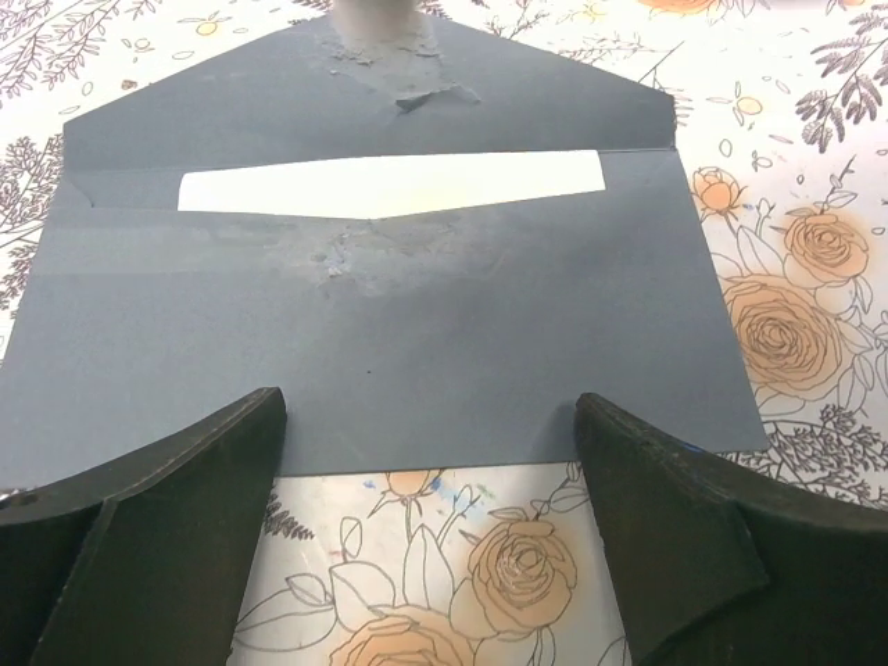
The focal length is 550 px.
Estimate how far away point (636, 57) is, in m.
0.218
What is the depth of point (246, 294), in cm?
16.9
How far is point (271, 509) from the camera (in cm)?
14.3
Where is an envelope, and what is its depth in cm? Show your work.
Location: (433, 322)
Edge pixels: (34, 261), (698, 226)
Size in pixels = √((698 - 34)² + (261 - 226)²) = 665 px
Actual size ≈ 22.0 cm
Depth = focal length × actual size / size in pixels = 550 × 22.0 / 665 = 18.2 cm
